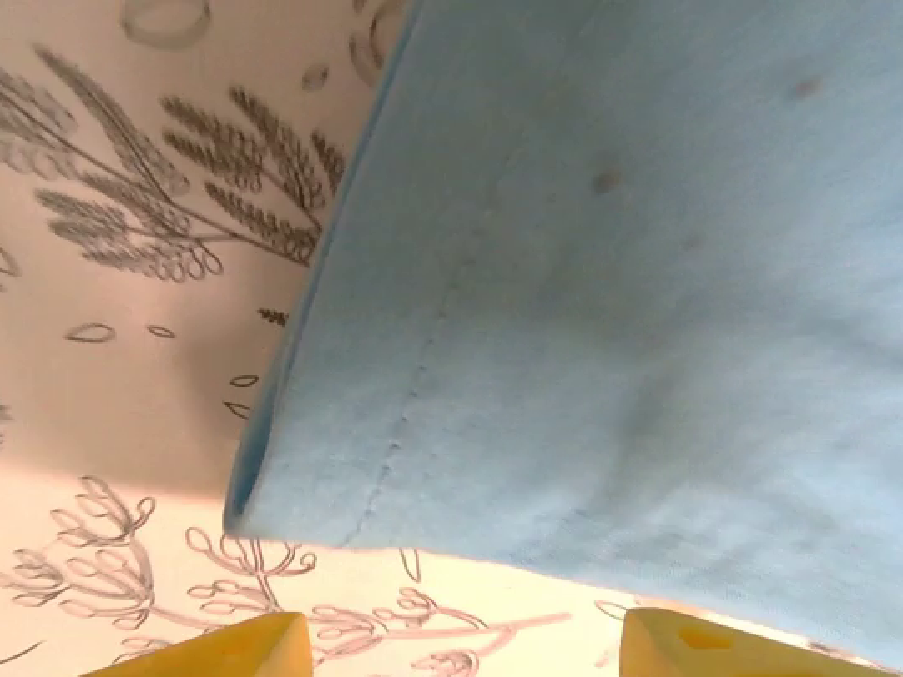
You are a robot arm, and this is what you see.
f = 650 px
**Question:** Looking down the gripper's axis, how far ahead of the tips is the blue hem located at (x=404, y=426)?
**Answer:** 1.6cm

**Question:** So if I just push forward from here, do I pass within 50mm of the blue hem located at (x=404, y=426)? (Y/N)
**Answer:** Y

